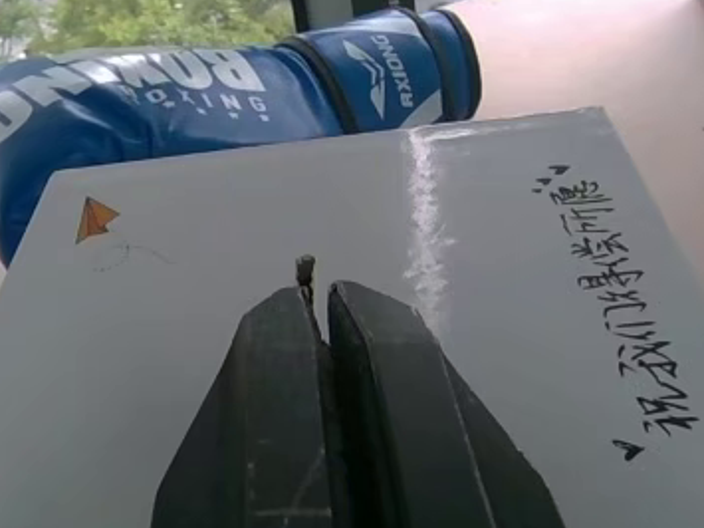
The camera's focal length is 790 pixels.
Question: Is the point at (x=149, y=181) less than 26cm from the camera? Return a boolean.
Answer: true

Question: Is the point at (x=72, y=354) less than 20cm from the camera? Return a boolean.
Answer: true

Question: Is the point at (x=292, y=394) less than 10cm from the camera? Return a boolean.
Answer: true

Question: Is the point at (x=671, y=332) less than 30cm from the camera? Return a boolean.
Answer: true

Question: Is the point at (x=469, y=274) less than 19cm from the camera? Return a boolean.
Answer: true

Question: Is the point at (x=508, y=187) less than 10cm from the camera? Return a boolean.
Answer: false

